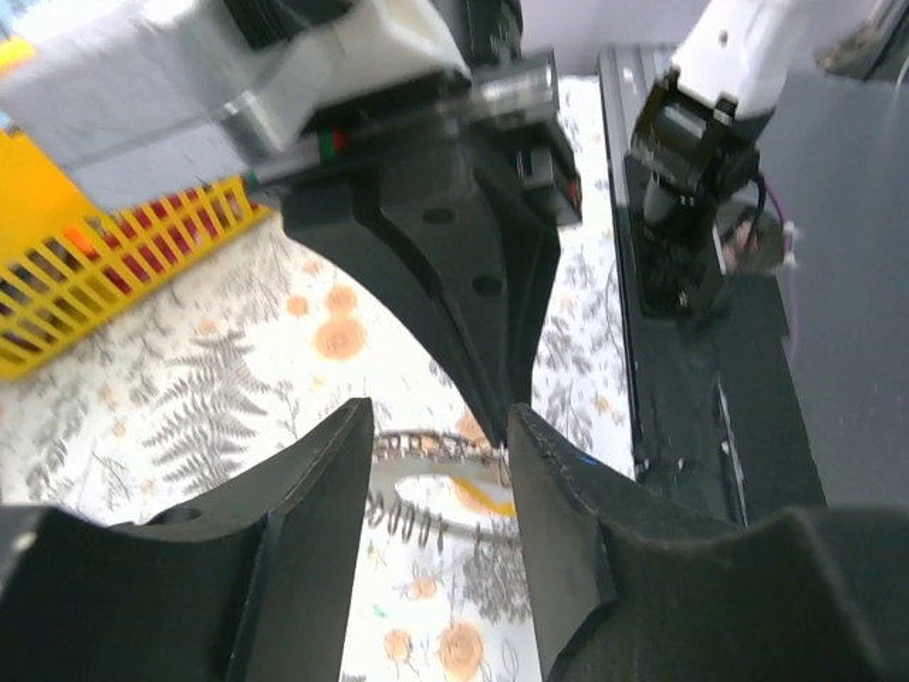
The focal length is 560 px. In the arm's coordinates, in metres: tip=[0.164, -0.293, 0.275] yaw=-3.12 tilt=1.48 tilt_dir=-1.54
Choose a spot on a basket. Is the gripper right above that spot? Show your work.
Basket: at (77, 263)
Going straight down, the gripper lands at: (469, 596)
Offset right in the image ≈ -0.304 m
Offset up in the image ≈ 0.229 m
Image right, in the arm's axes = (cos(yaw), sin(yaw)) = (cos(-3.12), sin(-3.12)) = (-1.000, -0.022)
Image up, in the arm's axes = (-sin(yaw), cos(yaw)) = (0.022, -1.000)
Move = offset right × image right + offset up × image up = -0.304 × (-1.000, -0.022) + 0.229 × (0.022, -1.000) = (0.309, -0.222) m
New position = tip + move = (0.164, -0.293) + (0.309, -0.222) = (0.473, -0.515) m
Distance to move = √(0.309² + (-0.222)²) = 0.380 m
Lined up (within 0.02 m)? 0.380 ≥ 0.02, so no
